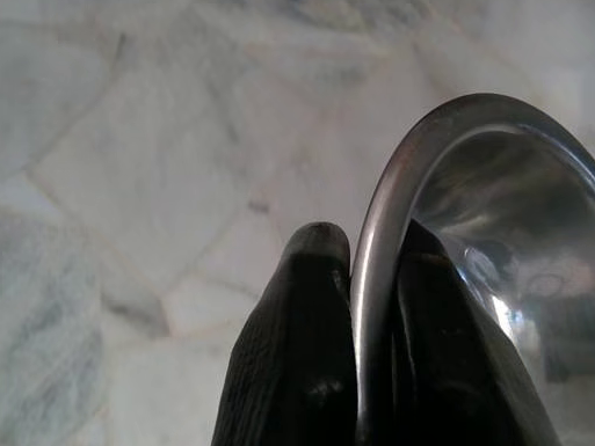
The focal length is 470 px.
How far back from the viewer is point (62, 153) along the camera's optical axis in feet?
2.73

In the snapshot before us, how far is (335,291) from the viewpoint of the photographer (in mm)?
65

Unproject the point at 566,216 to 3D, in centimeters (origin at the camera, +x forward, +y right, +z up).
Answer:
(14.7, 8.7, 0.2)

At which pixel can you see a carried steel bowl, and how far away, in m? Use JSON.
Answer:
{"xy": [527, 300], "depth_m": 0.152}

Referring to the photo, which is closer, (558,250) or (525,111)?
(525,111)

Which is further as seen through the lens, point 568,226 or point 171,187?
point 171,187

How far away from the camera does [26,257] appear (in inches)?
31.28

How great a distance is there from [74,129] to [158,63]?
0.611 feet

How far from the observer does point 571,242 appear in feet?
0.49

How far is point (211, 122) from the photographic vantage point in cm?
80.2

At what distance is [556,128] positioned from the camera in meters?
0.13

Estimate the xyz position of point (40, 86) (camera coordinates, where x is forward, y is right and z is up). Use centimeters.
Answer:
(85.0, -45.9, 24.5)

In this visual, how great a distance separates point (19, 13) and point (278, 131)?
1.768 feet

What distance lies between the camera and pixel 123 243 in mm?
776

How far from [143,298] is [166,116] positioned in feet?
1.01

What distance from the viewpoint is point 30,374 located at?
29.36 inches

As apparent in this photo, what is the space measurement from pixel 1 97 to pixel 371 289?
3.215ft

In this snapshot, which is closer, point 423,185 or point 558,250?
point 423,185
